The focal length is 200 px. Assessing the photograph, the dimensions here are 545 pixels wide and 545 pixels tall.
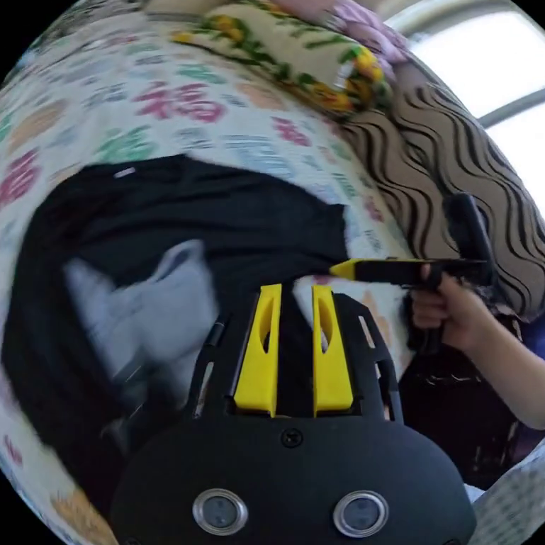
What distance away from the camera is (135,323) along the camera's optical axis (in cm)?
24.4

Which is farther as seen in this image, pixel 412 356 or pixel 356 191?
pixel 356 191

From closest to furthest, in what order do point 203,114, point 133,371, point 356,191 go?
1. point 133,371
2. point 203,114
3. point 356,191

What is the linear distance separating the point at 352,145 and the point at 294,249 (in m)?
0.822

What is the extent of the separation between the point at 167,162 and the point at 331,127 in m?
0.878

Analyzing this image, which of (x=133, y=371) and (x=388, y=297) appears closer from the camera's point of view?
(x=133, y=371)

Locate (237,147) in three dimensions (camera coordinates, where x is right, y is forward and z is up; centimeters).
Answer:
(-9.9, 45.9, 32.1)

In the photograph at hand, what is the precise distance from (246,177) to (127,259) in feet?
0.936

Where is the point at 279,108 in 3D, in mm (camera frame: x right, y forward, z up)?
(7, 653, 665)

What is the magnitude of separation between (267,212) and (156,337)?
0.316m

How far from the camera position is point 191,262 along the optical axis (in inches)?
12.40

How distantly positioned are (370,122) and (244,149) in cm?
78.3

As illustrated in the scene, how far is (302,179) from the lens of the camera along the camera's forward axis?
0.548 m

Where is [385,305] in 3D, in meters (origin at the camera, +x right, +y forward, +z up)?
(0.354, 0.557, -0.102)

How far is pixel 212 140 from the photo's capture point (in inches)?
16.76

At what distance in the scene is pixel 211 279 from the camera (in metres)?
0.321

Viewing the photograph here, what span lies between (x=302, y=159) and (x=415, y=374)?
946 mm

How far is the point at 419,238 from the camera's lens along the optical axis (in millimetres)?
759

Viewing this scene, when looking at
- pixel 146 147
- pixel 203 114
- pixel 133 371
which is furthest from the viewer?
pixel 203 114

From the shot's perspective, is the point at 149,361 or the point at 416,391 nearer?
the point at 149,361

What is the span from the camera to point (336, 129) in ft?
2.843

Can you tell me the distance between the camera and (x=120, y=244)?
0.266 metres

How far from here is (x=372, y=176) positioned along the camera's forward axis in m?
0.838
